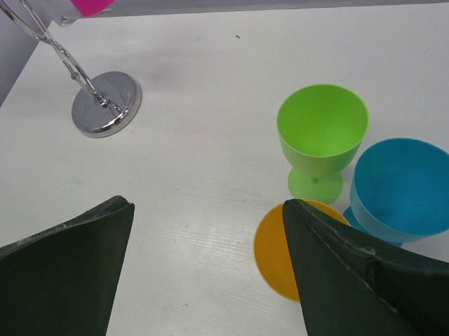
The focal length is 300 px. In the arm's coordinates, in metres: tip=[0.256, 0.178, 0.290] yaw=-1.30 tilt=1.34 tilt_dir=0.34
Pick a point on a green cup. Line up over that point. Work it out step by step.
Green cup: pixel (322, 122)
Spot straight below the gripper: (269, 272)
Offset right in the image ≈ 0.081 m
Offset up in the image ≈ 0.142 m
Image right, in the arm's axes = (cos(yaw), sin(yaw)) = (cos(-1.30), sin(-1.30)) = (0.267, -0.964)
Image up, in the arm's axes = (-sin(yaw), cos(yaw)) = (0.964, 0.267)
Move = offset right * image right + offset up * image up = 0.081 * (0.267, -0.964) + 0.142 * (0.964, 0.267) = (0.159, -0.040) m
Goal = tip + move = (0.256, 0.178) + (0.159, -0.040) = (0.415, 0.138) m
Distance to move = sqrt(0.159^2 + (-0.040)^2) = 0.164 m
Lined up already (within 0.02 m)? 0.164 >= 0.02, so no
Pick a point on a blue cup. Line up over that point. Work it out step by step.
Blue cup: pixel (411, 192)
Spot straight below the gripper: (269, 272)
Offset right in the image ≈ 0.156 m
Offset up in the image ≈ 0.062 m
Image right, in the arm's axes = (cos(yaw), sin(yaw)) = (cos(-1.30), sin(-1.30)) = (0.267, -0.964)
Image up, in the arm's axes = (-sin(yaw), cos(yaw)) = (0.964, 0.267)
Move = offset right * image right + offset up * image up = 0.156 * (0.267, -0.964) + 0.062 * (0.964, 0.267) = (0.101, -0.134) m
Goal = tip + move = (0.256, 0.178) + (0.101, -0.134) = (0.357, 0.044) m
Distance to move = sqrt(0.101^2 + (-0.134)^2) = 0.168 m
Lined up already (within 0.02 m)? 0.168 >= 0.02, so no
